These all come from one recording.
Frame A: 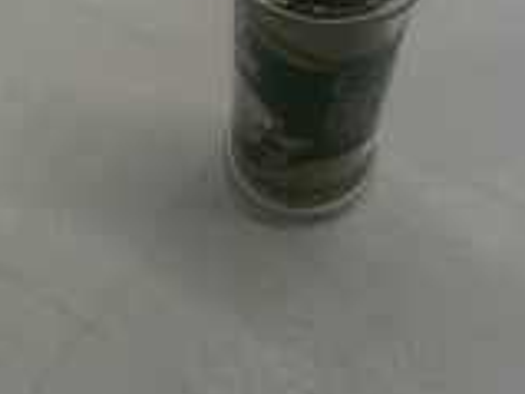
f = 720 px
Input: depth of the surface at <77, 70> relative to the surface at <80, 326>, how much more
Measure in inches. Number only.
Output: 1.8
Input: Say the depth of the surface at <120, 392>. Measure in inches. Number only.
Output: 6.9
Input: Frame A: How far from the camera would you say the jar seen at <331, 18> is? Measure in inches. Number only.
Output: 5.5
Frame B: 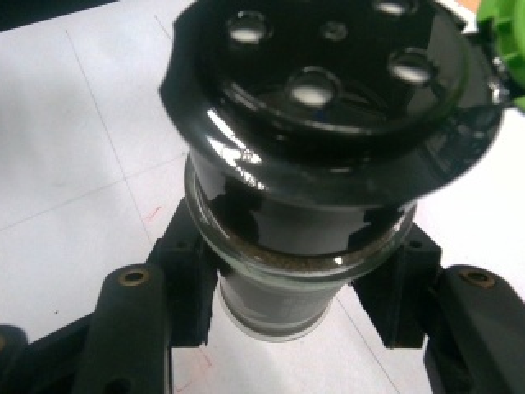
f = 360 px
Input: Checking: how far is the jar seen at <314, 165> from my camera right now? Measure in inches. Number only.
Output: 1.6
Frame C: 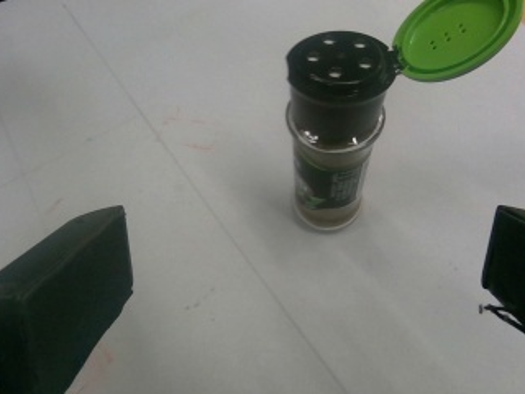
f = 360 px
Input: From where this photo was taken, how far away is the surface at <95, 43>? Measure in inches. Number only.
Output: 12.9
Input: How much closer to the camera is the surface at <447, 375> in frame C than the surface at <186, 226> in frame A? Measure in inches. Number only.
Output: 1.5
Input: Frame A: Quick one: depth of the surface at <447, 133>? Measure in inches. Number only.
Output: 8.8
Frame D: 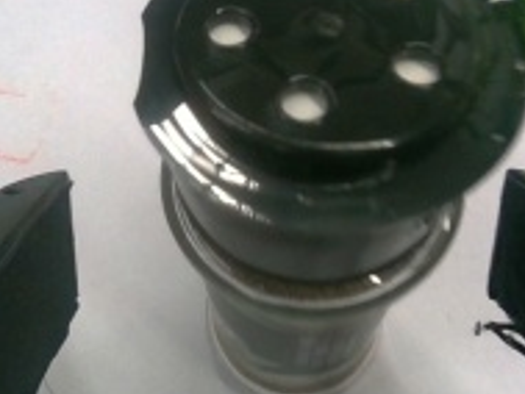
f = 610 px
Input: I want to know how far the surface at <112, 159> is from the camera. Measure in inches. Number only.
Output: 6.9
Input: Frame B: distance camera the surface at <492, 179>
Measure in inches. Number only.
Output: 10.7
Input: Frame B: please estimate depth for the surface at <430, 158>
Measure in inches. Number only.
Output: 1.6
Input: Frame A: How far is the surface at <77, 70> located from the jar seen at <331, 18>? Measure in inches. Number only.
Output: 4.6
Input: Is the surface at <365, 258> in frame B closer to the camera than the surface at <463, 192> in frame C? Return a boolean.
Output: true
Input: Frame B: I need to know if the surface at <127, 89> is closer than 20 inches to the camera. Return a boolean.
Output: true
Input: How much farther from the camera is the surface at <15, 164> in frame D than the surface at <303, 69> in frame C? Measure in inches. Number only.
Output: 1.9
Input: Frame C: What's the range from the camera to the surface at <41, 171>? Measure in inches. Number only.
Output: 10.0
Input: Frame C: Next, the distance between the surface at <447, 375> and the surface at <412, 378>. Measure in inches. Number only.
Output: 0.6
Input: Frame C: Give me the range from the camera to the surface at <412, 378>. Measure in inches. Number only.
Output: 6.4
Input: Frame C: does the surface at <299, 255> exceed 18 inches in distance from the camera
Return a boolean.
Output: false
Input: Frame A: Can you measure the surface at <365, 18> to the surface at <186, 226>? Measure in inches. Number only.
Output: 3.3
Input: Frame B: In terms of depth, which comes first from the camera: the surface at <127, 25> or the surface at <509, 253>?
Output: surface at <509, 253>
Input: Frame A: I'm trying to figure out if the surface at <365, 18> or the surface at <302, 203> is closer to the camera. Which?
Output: surface at <365, 18>
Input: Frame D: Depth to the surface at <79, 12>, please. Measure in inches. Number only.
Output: 8.0
